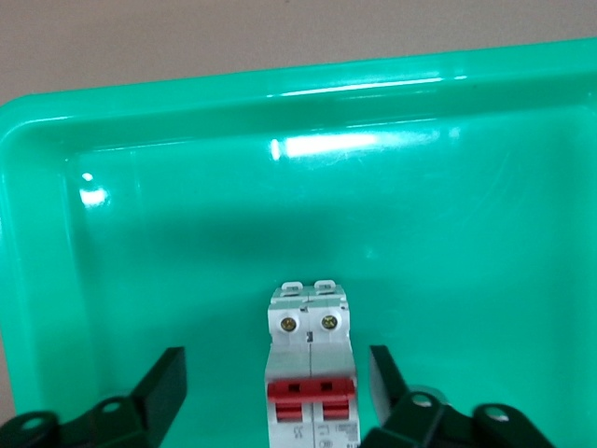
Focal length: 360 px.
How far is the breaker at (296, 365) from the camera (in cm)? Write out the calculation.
Actual size ≈ 3.6 cm
Edges: (265, 368), (354, 362)
Size in the image = √((354 - 265)² + (368 - 362)²) = 89 px
Distance = focal length · actual size / size in the image = 360 · 3.6 / 89 = 14.6 cm
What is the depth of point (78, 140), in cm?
18.0
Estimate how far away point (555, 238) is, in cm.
19.2
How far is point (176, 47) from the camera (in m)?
0.18
